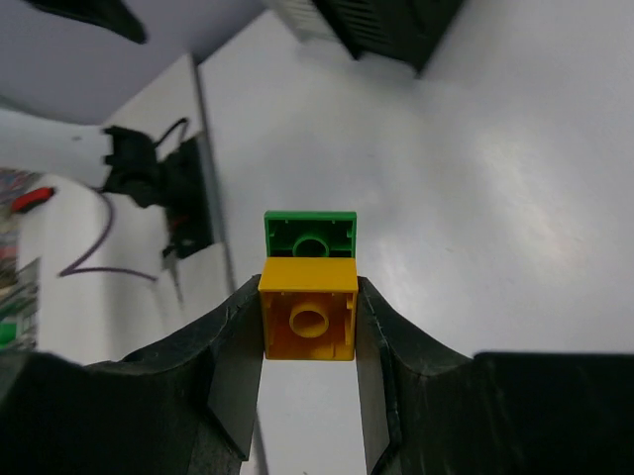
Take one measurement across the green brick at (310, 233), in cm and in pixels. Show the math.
Actual size: about 3.3 cm
Opposite edges: (265, 233), (354, 234)
Apparent size = sqrt((354 - 265)^2 + (234 - 233)^2) = 89 px
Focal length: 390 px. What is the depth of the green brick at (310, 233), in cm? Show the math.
Distance from the camera = focal length * actual size / apparent size = 390 * 3.3 / 89 = 14.5 cm
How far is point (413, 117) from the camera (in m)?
0.452
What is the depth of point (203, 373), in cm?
7.0
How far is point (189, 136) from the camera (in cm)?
65.2
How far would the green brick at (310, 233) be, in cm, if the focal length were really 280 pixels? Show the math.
Distance from the camera = focal length * actual size / apparent size = 280 * 3.3 / 89 = 10.4 cm
